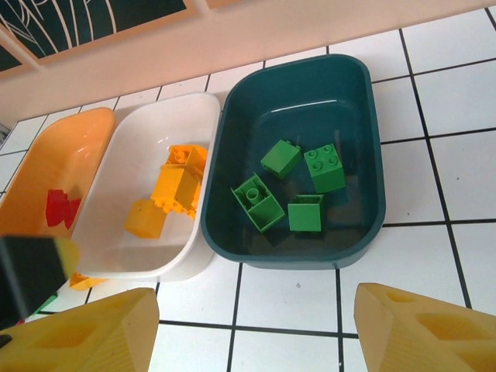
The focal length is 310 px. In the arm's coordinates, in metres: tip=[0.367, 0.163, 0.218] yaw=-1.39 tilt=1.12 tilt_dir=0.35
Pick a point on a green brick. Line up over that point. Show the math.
Green brick: pixel (322, 160)
Where the gripper would land: (338, 368)
Offset right in the image ≈ 0.021 m, ignoring height (the point only appears left of the landing spot because of the viewpoint)
Offset up in the image ≈ 0.176 m
Image right, in the arm's axes = (cos(yaw), sin(yaw)) = (cos(-1.39), sin(-1.39)) = (0.180, -0.984)
Image up, in the arm's axes = (-sin(yaw), cos(yaw)) = (0.984, 0.180)
Move = offset right × image right + offset up × image up = 0.021 × (0.180, -0.984) + 0.176 × (0.984, 0.180) = (0.177, 0.011) m
New position = tip + move = (0.367, 0.163) + (0.177, 0.011) = (0.544, 0.174) m
Distance to move = √(0.177² + 0.011²) = 0.177 m
Already lined up (within 0.02 m)? 0.177 ≥ 0.02, so no
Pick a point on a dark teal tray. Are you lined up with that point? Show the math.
Dark teal tray: pixel (312, 102)
Where the gripper would land: (338, 368)
Offset right in the image ≈ 0.023 m, ignoring height (the point only appears left of the landing spot because of the viewpoint)
Offset up in the image ≈ 0.297 m
Image right, in the arm's axes = (cos(yaw), sin(yaw)) = (cos(-1.39), sin(-1.39)) = (0.180, -0.984)
Image up, in the arm's axes = (-sin(yaw), cos(yaw)) = (0.984, 0.180)
Move = offset right × image right + offset up × image up = 0.023 × (0.180, -0.984) + 0.297 × (0.984, 0.180) = (0.296, 0.031) m
New position = tip + move = (0.367, 0.163) + (0.296, 0.031) = (0.663, 0.194) m
Distance to move = √(0.296² + 0.031²) = 0.298 m
Lined up (within 0.02 m)? 0.298 ≥ 0.02, so no
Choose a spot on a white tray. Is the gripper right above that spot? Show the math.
White tray: pixel (184, 119)
Where the gripper would land: (338, 368)
Offset right in the image ≈ -0.155 m
Offset up in the image ≈ 0.313 m
Image right, in the arm's axes = (cos(yaw), sin(yaw)) = (cos(-1.39), sin(-1.39)) = (0.180, -0.984)
Image up, in the arm's axes = (-sin(yaw), cos(yaw)) = (0.984, 0.180)
Move = offset right × image right + offset up × image up = -0.155 × (0.180, -0.984) + 0.313 × (0.984, 0.180) = (0.280, 0.209) m
New position = tip + move = (0.367, 0.163) + (0.280, 0.209) = (0.647, 0.372) m
Distance to move = √(0.280² + 0.209²) = 0.349 m
Lined up (within 0.02 m)? 0.349 ≥ 0.02, so no
